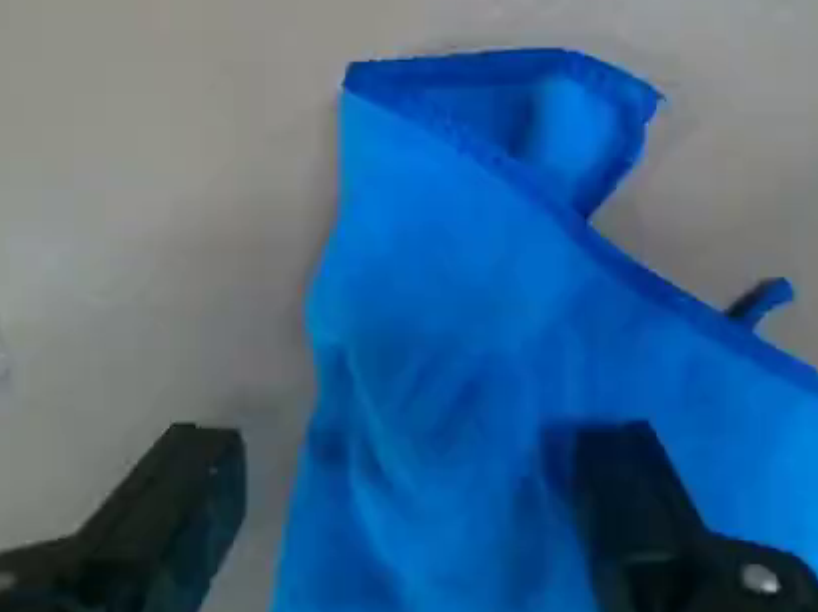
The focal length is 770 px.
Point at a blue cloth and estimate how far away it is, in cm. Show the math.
Position in the image: (539, 369)
Opposite edges: (314, 358), (795, 358)
Apparent span = 795 − 314 = 481 px
Physical span ≈ 10.4 cm
Distance from the camera = focal length × physical span ÷ apparent span = 770 × 10.4 ÷ 481 = 16.6 cm
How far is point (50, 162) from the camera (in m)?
0.20
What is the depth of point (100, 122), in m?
0.20
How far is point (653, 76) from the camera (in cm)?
19.2
